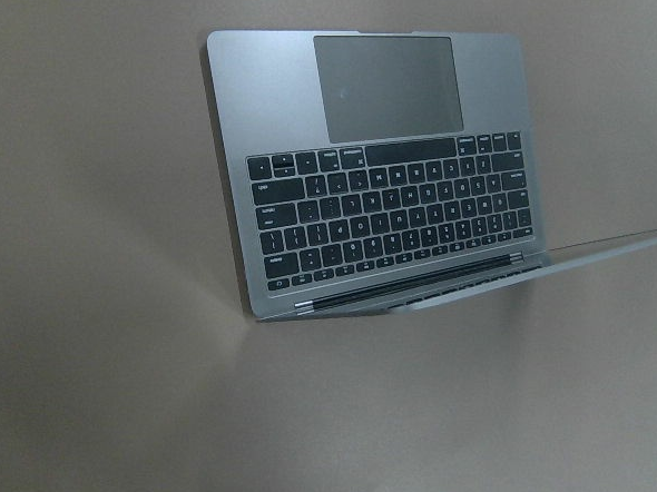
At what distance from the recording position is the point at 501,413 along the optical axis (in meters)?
0.497

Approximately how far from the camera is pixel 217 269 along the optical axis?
0.381 meters

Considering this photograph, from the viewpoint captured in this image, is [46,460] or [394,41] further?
[394,41]

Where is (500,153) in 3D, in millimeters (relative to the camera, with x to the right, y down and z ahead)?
(162, -88, 488)

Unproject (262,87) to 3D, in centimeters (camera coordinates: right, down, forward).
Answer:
(-5.0, -11.9, 38.9)

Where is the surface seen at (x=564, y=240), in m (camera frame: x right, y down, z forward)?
(0.244, -0.005, 0.536)

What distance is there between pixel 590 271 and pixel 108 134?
0.485 metres

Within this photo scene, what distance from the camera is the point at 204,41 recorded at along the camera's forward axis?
37.8 cm

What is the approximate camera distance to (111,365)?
35.0cm

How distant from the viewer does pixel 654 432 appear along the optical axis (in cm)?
59.8

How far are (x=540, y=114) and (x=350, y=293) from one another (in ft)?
0.923

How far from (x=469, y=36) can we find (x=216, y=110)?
0.815 ft

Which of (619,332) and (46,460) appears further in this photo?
(619,332)

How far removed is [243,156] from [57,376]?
0.637 feet

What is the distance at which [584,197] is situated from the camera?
54.9cm

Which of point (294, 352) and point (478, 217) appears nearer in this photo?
point (294, 352)

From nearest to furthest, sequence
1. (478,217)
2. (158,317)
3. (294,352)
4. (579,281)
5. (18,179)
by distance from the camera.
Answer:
(18,179), (158,317), (294,352), (478,217), (579,281)

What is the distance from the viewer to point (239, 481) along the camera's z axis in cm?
38.7

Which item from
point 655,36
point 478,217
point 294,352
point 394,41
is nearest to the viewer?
point 294,352

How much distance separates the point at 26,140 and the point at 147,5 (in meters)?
0.125

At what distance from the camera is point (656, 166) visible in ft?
1.976

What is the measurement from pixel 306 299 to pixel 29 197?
0.660ft

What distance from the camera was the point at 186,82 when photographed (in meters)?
0.372
